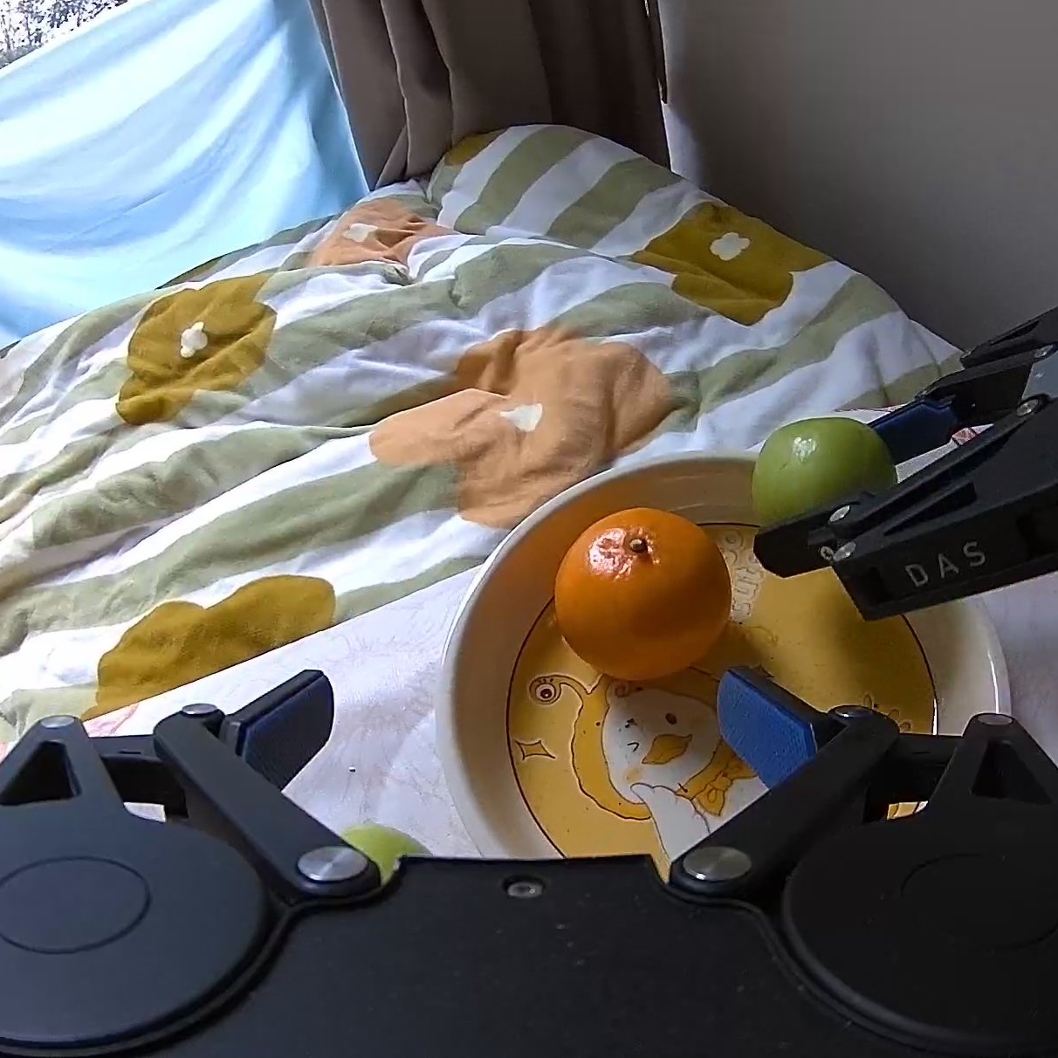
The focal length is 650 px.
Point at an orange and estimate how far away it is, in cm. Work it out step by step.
Pixel: (642, 594)
Edge pixels: (553, 594), (732, 594)
Span in the image = 732 - 553 = 179 px
Real span ≈ 6.3 cm
Distance from the camera = focal length × real span / span in the image = 650 × 6.3 / 179 = 22.9 cm
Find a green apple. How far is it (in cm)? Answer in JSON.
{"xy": [821, 469], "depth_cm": 20.1}
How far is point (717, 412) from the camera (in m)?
0.587
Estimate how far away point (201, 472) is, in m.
0.638
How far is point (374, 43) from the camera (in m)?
0.844
